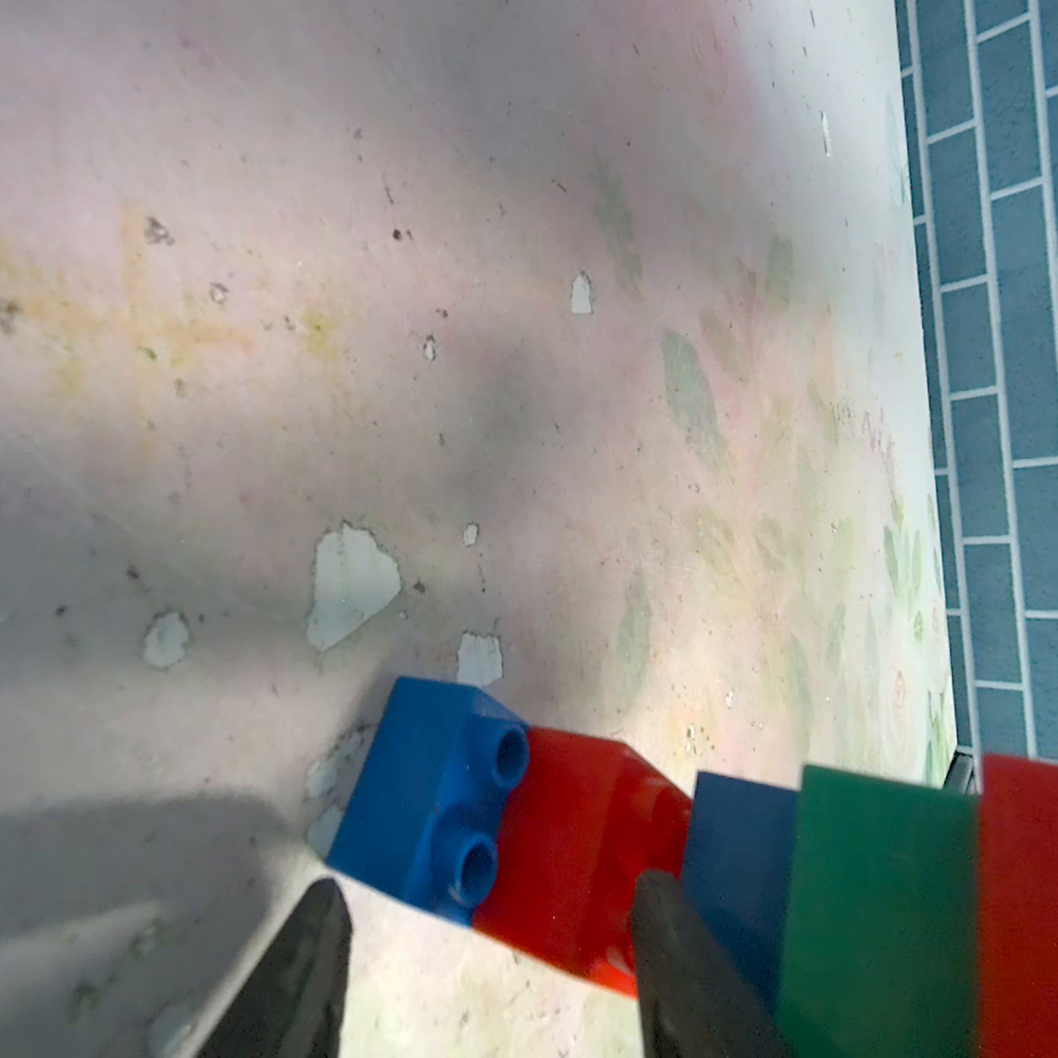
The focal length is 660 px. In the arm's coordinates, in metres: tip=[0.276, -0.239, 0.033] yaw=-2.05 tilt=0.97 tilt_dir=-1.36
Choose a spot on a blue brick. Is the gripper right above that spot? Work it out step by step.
Blue brick: pixel (444, 767)
Where the gripper would land: (459, 871)
Error right in the image ~ 0.000 m
Error up in the image ~ 0.013 m
Image right, in the arm's axes = (cos(yaw), sin(yaw)) = (cos(-2.05), sin(-2.05)) = (-0.461, -0.887)
Image up, in the arm's axes = (-sin(yaw), cos(yaw)) = (0.887, -0.461)
Move = error right * image right + error up * image up = 0.000 * (-0.461, -0.887) + 0.013 * (0.887, -0.461) = (0.012, -0.006) m
Goal = tip + move = (0.276, -0.239) + (0.012, -0.006) = (0.288, -0.245) m
Length of the move = sqrt(0.012**2 + (-0.006)**2) = 0.013 m
Lined up (within 0.02 m)? 0.013 < 0.02, so yes
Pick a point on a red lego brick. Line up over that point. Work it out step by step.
Red lego brick: pixel (597, 820)
Where the gripper would land: (459, 871)
Error right in the image ~ 0.015 m
Error up in the image ~ 0.006 m
Image right, in the arm's axes = (cos(yaw), sin(yaw)) = (cos(-2.05), sin(-2.05)) = (-0.461, -0.887)
Image up, in the arm's axes = (-sin(yaw), cos(yaw)) = (0.887, -0.461)
Move = error right * image right + error up * image up = 0.015 * (-0.461, -0.887) + 0.006 * (0.887, -0.461) = (-0.002, -0.016) m
Goal = tip + move = (0.276, -0.239) + (-0.002, -0.016) = (0.274, -0.255) m
Length of the move = sqrt((-0.002)**2 + (-0.016)**2) = 0.016 m
Lined up already (within 0.02 m)? 0.016 < 0.02, so yes
